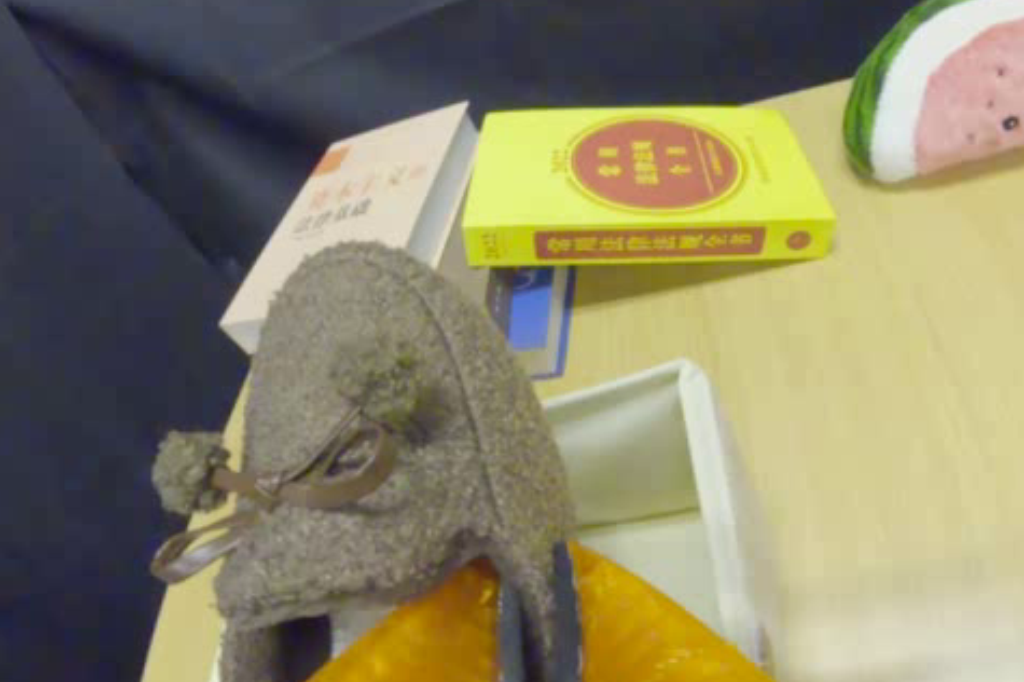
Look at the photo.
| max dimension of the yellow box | 10.4 inches. |
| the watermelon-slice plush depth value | 17.2 inches. |
